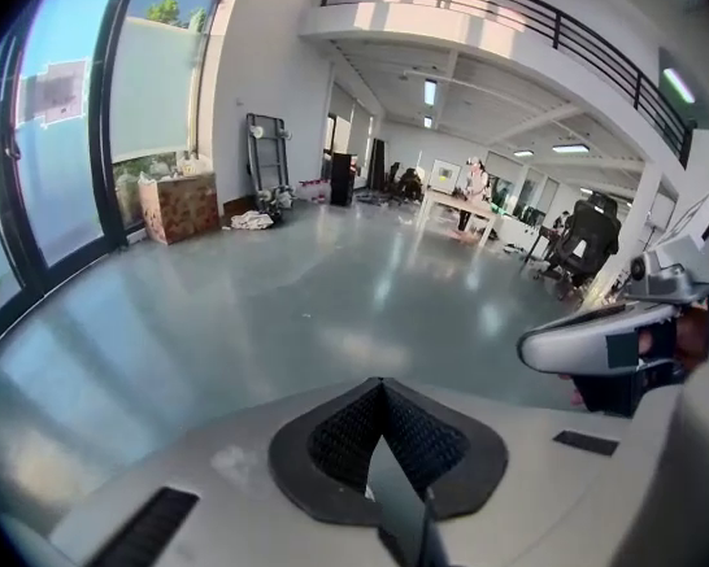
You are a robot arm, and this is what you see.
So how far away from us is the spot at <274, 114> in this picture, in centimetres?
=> ~195.6 cm
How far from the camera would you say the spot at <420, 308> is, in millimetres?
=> ~1049 mm
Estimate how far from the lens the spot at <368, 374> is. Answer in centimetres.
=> ~69.7 cm
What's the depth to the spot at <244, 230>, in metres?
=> ~1.676 m
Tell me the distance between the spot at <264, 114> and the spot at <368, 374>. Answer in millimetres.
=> ~2794 mm
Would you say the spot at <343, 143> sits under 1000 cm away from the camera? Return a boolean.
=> True
